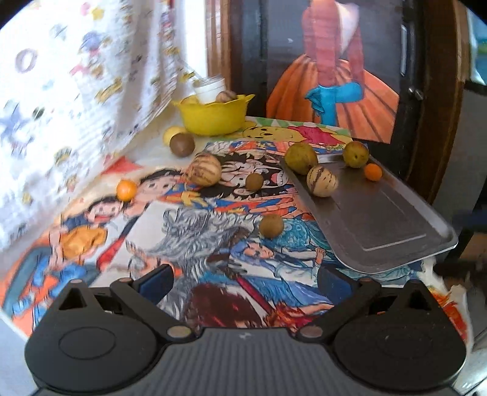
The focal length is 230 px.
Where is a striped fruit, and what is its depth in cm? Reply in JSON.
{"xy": [204, 169], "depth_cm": 32.7}
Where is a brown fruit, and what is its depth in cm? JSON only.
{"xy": [182, 144], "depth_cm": 44.5}
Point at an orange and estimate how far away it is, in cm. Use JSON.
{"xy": [126, 189], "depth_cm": 31.1}
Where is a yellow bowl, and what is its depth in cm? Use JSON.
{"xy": [213, 115], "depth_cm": 50.7}
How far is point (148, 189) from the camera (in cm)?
35.3
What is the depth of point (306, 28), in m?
0.65
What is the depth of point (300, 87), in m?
0.81
